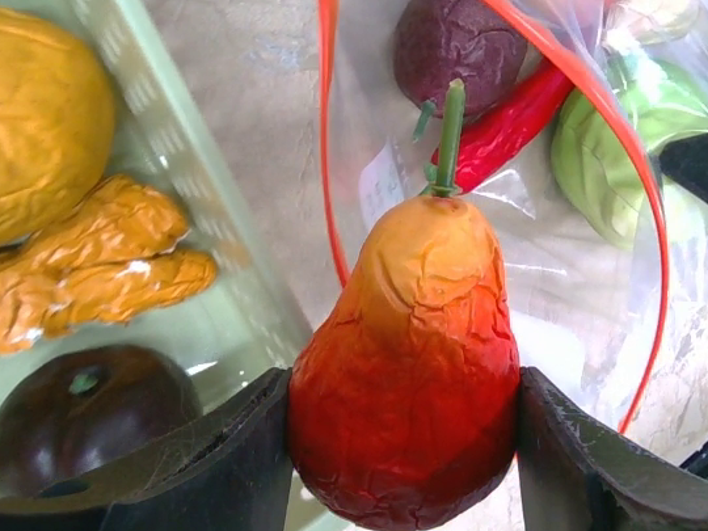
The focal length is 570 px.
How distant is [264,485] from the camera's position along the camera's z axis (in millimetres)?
109

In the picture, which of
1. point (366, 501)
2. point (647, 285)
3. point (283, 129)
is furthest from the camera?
point (647, 285)

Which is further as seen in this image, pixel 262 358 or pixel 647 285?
pixel 647 285

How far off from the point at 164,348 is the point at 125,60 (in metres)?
0.114

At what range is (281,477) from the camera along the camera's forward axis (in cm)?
12.2

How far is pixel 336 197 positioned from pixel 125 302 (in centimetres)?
9.8

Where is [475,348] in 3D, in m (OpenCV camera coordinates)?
(0.026, 0.017, 0.116)

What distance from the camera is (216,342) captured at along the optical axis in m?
0.247

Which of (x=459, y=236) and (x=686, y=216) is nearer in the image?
(x=459, y=236)

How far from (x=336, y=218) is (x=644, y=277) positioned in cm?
22.0

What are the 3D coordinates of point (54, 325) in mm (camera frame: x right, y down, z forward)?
(-101, 21, 207)

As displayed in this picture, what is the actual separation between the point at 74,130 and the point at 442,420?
13.6cm

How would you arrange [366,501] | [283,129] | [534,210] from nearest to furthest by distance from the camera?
[366,501], [283,129], [534,210]

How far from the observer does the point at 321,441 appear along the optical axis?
0.391 ft

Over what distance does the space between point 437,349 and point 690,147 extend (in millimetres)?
167

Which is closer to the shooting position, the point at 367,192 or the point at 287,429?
the point at 287,429

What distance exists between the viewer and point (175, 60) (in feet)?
0.750

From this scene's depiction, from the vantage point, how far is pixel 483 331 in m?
0.118

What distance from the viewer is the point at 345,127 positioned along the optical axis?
25.8 centimetres

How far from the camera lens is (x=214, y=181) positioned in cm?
15.8

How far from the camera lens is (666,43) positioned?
261mm

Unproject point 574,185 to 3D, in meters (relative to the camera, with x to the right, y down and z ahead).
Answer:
(0.113, -0.041, 0.278)

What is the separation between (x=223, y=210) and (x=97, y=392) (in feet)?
0.245
